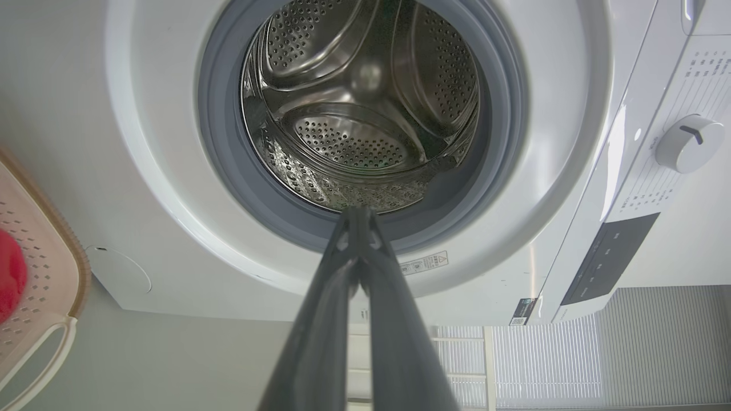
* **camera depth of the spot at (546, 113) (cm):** 27.9
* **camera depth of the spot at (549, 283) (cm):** 38.5
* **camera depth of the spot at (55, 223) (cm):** 30.6
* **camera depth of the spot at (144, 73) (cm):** 28.6
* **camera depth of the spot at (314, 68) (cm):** 62.9
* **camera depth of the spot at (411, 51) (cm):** 59.6
